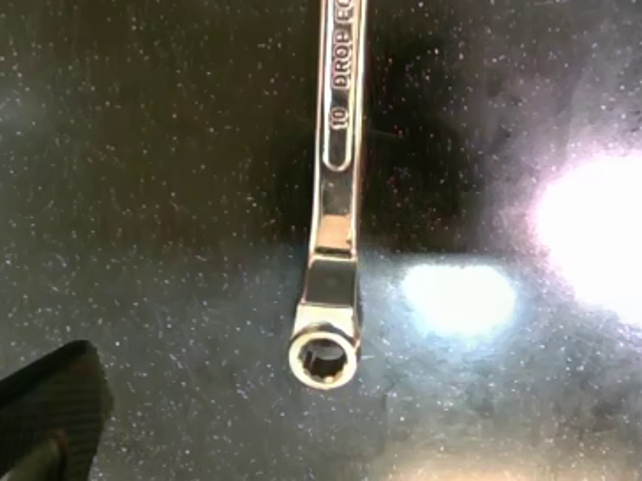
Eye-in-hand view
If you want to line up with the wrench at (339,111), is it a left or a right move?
left

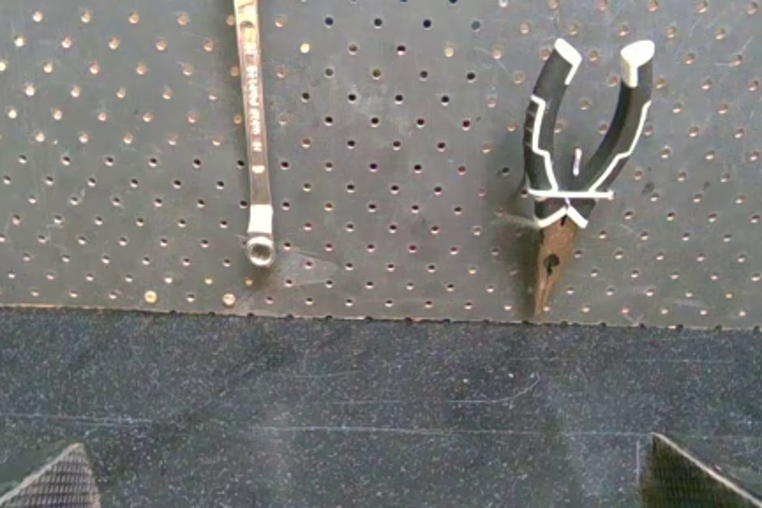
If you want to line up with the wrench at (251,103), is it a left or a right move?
left

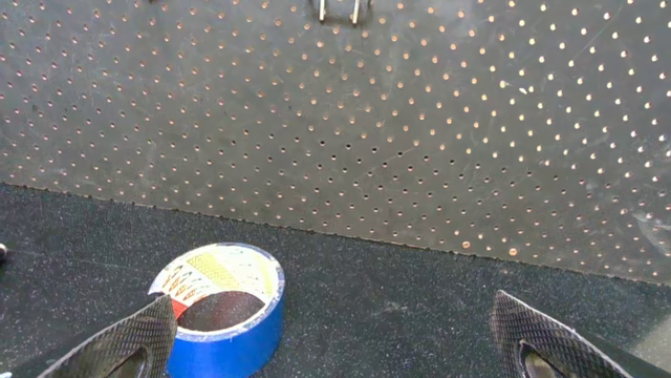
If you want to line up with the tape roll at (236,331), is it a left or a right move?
left

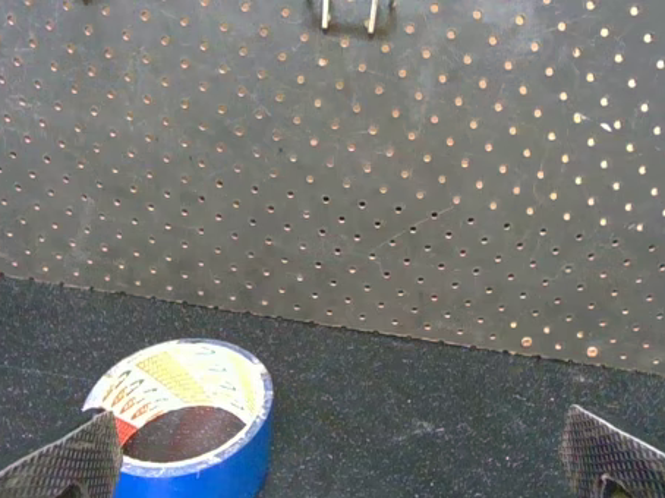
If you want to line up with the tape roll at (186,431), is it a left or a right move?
left

